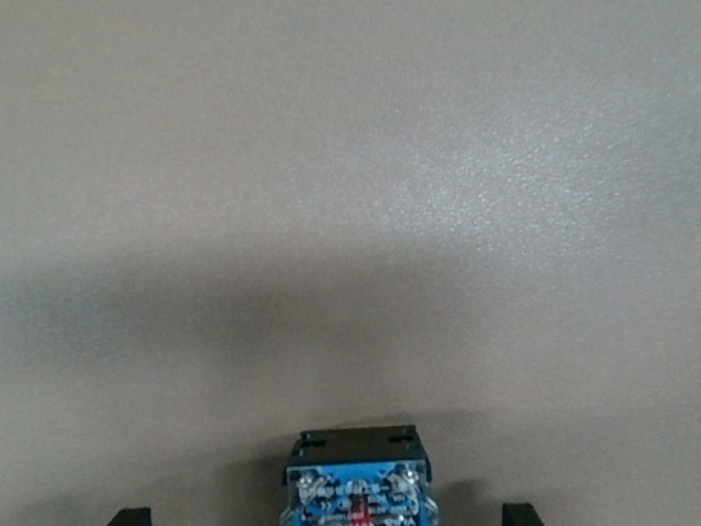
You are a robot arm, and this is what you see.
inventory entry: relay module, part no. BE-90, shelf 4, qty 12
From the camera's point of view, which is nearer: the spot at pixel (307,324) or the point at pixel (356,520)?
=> The point at pixel (356,520)
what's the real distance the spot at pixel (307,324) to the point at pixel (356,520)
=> 5.3 centimeters
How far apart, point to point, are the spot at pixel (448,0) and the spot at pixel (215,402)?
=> 12.6 centimeters
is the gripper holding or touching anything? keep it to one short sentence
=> it doesn't look like it's gripping anything, as there's a gap beside both visible tips.
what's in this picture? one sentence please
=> a mostly bare grey surface with a small blue, black and clear object at the bottom edge, between two black gripper tips.
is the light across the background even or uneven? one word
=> uneven
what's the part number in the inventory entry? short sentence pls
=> the part number is BE-90.
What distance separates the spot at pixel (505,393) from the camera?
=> 16.1 centimeters
